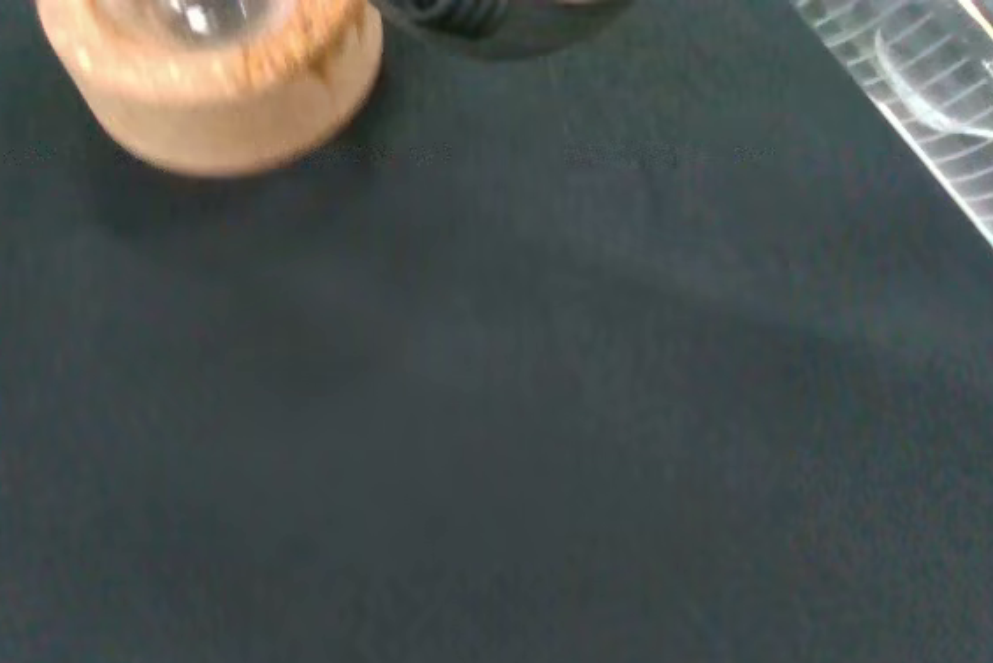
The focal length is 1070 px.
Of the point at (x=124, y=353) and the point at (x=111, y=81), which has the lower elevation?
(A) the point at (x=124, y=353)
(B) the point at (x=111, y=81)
A
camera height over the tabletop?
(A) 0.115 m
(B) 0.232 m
B
